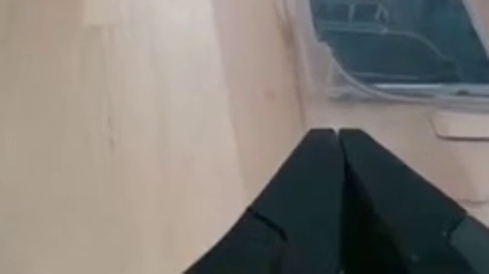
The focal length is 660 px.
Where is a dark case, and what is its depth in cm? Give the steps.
Position in the image: (403, 27)
Endpoints: (314, 29), (473, 29)
Size in the image = 473 - 314 = 159 px
True size ≈ 12.6 cm
Depth = focal length * true size / size in the image = 660 * 12.6 / 159 = 52.3 cm
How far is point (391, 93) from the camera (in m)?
0.45
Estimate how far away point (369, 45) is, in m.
0.48
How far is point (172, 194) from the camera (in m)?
0.37
